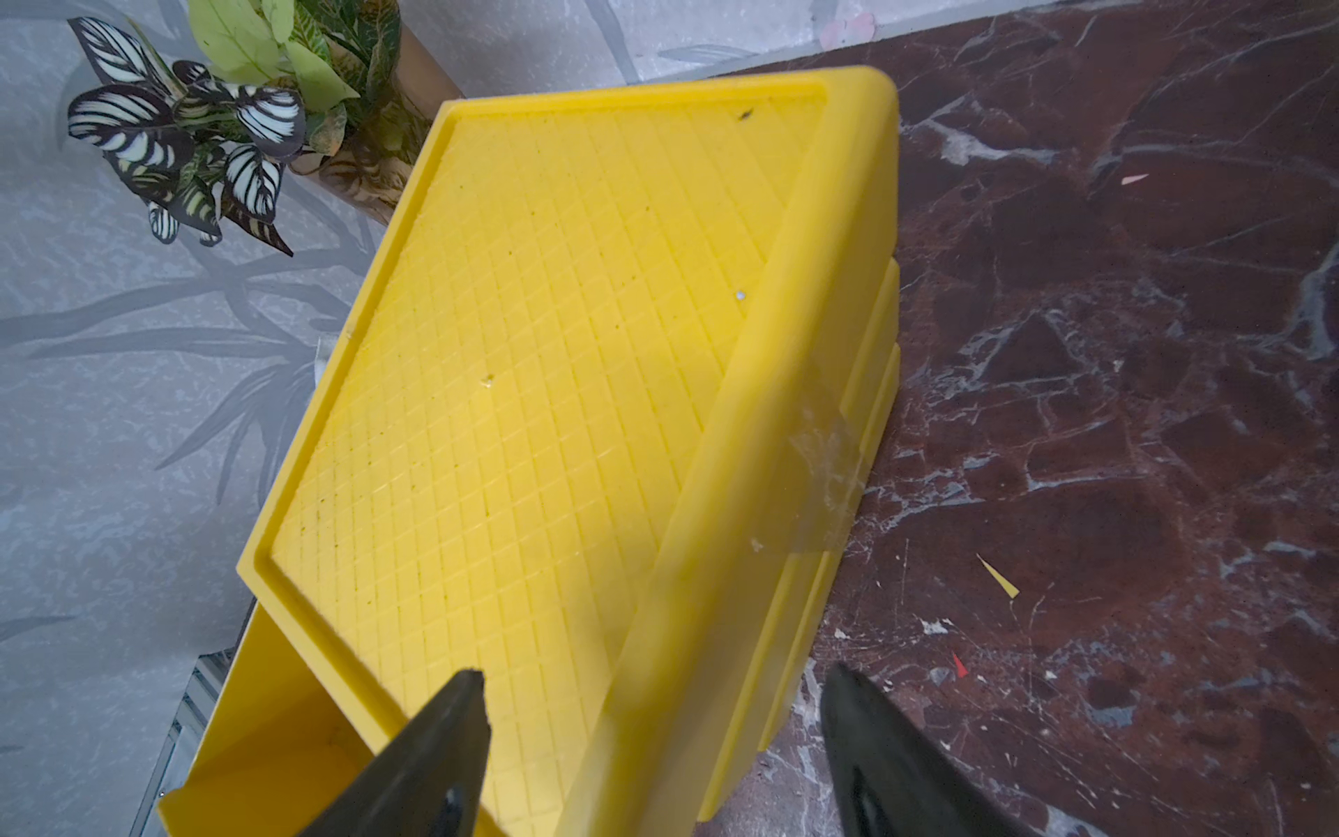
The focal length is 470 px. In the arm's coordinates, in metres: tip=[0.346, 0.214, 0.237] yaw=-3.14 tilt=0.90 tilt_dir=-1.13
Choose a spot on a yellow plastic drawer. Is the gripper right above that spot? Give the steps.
Yellow plastic drawer: pixel (565, 498)
Going straight down, the gripper lands at: (671, 684)
Error right in the picture ≈ -0.032 m
Error up in the picture ≈ 0.039 m
Picture right, in the arm's axes = (cos(yaw), sin(yaw)) = (cos(-3.14), sin(-3.14)) = (-1.000, -0.002)
Picture up, in the arm's axes = (-sin(yaw), cos(yaw)) = (0.002, -1.000)
Move = error right * picture right + error up * picture up = -0.032 * (-1.000, -0.002) + 0.039 * (0.002, -1.000) = (0.032, -0.039) m
New position = tip + move = (0.346, 0.214) + (0.032, -0.039) = (0.378, 0.175) m
Distance to move = sqrt(0.032^2 + (-0.039)^2) = 0.050 m
Lined up (within 0.02 m)? 0.050 >= 0.02, so no
